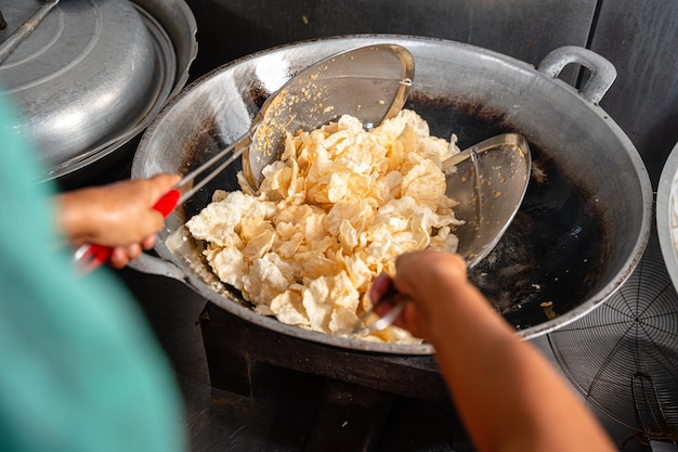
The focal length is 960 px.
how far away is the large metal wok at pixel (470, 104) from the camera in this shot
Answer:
115.5 cm
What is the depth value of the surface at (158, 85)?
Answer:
127.8 cm
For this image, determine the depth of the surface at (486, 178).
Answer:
108.8 cm
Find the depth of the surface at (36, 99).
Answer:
111.8 cm
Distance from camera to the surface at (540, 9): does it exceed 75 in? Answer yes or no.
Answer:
No
